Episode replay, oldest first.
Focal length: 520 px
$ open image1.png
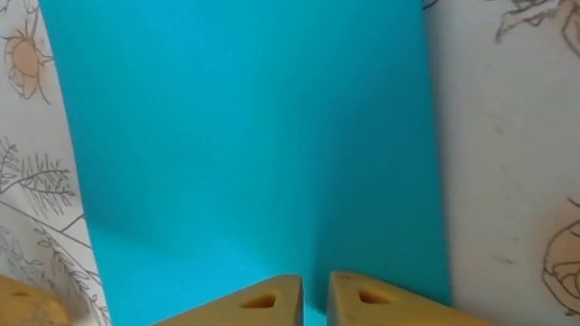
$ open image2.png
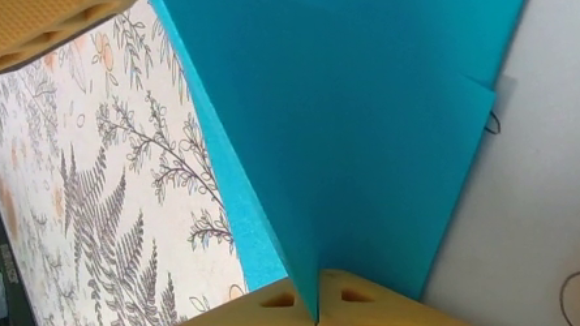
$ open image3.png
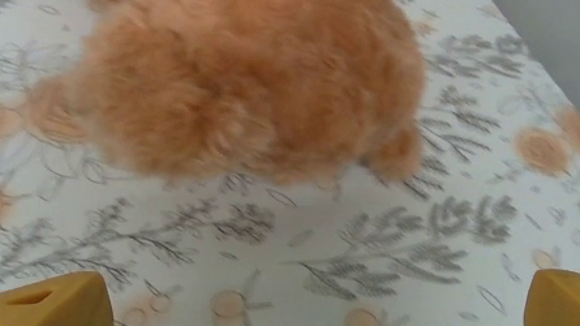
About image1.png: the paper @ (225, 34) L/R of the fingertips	left
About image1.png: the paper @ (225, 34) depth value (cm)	8.9
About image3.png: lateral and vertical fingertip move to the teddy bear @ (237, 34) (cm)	left by 2.3, then up by 2.6
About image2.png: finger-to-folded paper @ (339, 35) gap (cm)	5.1
